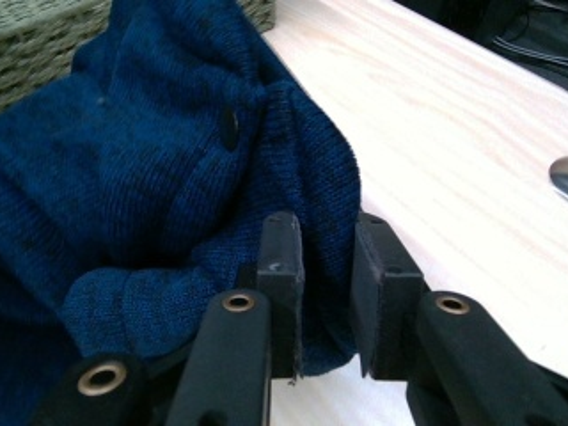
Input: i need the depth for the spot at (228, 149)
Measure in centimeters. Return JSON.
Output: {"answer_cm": 12.6}
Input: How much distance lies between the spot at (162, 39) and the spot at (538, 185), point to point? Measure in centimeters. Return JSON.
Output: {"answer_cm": 25.5}
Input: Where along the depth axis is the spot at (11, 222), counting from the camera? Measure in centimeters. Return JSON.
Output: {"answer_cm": 14.0}
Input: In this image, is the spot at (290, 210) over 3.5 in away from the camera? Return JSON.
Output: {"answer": true}
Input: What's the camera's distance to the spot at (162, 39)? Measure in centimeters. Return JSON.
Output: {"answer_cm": 14.9}
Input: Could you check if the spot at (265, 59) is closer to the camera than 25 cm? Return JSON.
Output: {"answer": true}
